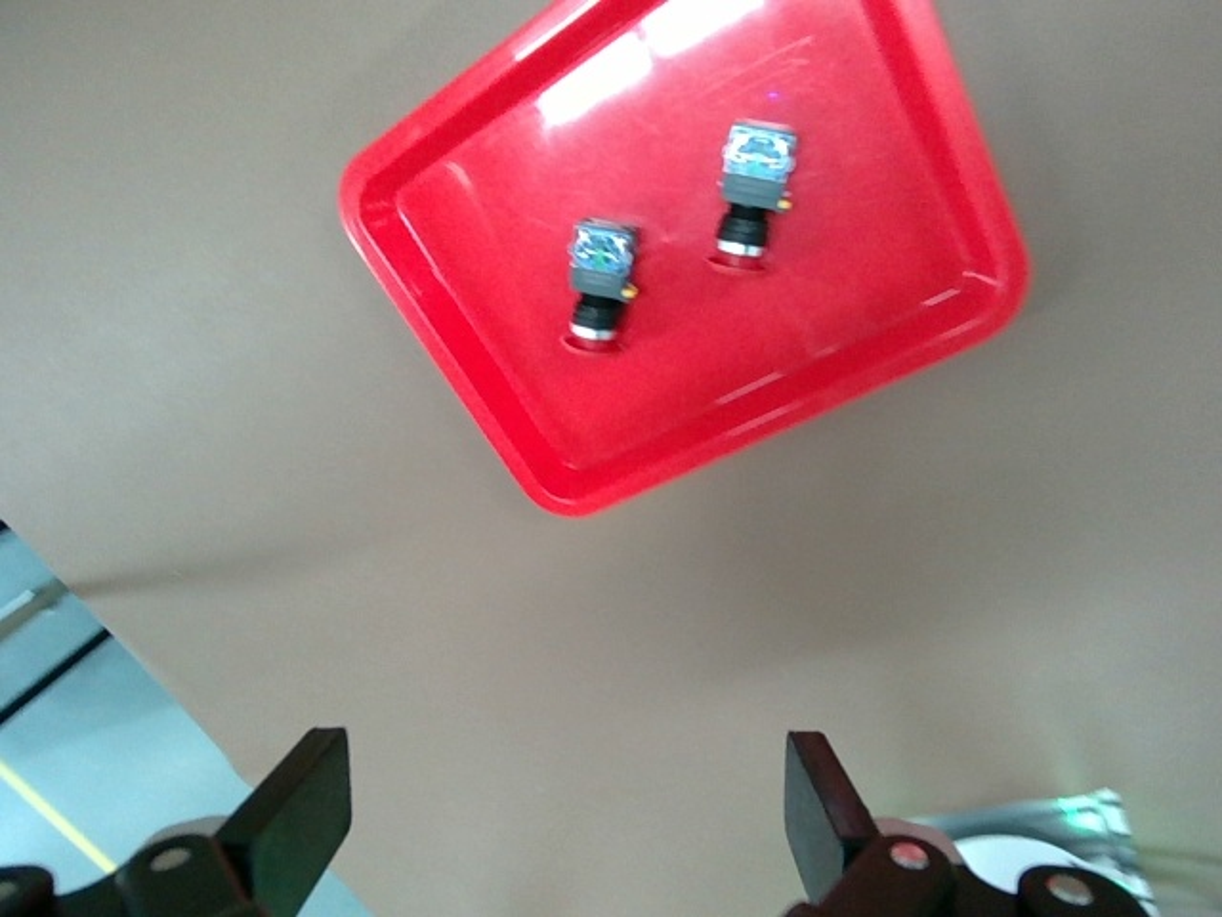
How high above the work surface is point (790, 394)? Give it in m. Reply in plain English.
It's 0.018 m up.
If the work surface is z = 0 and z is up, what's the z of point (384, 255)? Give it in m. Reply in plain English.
It's 0.029 m up.
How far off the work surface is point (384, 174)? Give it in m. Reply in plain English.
Its height is 0.025 m.
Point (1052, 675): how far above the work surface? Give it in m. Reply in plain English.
It's 0.000 m up.
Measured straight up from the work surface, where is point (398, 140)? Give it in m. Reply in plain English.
Its height is 0.027 m.
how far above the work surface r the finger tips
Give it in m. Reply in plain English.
I'd estimate 0.339 m.
